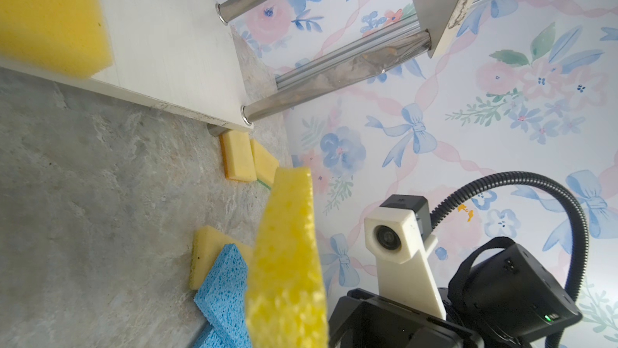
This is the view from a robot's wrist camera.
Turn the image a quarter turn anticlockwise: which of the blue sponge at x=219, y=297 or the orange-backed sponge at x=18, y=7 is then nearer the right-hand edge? The blue sponge
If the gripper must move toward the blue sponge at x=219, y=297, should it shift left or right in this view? Left
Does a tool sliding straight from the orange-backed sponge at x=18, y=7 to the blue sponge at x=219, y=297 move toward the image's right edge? Yes
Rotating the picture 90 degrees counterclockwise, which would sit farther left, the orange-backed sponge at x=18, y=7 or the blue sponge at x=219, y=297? The orange-backed sponge
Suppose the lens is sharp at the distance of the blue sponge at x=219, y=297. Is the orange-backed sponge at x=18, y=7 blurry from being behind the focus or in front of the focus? In front of the focus
